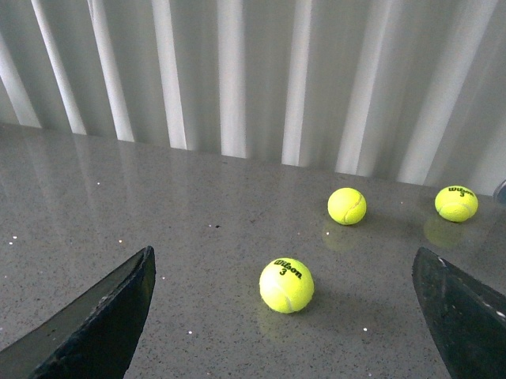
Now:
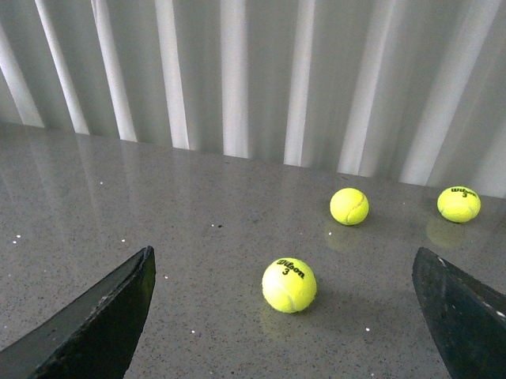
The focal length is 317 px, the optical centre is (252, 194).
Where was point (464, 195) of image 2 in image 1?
[461, 194]
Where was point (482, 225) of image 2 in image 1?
[480, 224]
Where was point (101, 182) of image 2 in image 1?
[98, 183]
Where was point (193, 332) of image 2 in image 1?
[190, 332]
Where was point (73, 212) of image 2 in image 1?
[69, 213]
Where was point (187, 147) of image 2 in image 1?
[185, 147]
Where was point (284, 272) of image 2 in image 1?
[281, 273]
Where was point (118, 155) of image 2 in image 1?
[115, 155]
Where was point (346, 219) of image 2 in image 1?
[344, 218]
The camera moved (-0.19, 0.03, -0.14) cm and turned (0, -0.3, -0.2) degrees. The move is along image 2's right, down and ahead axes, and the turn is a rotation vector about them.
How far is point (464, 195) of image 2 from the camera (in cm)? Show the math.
Same point in image 1: (461, 194)
Lens distortion: small
Corrected for the turn = (461, 194) rotated by (0, 0.3, 0.2) degrees = (463, 195)
Disparity in x = 463 - 464 = -1 px, too small to triangulate
Estimated depth ≈ 56.7 cm
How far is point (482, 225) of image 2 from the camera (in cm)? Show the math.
Same point in image 1: (480, 224)
Lens distortion: small
Corrected for the turn = (480, 224) rotated by (0, 0.3, 0.2) degrees = (482, 225)
Disparity in x = 482 - 482 = 0 px, too small to triangulate
Estimated depth ≈ 58.8 cm
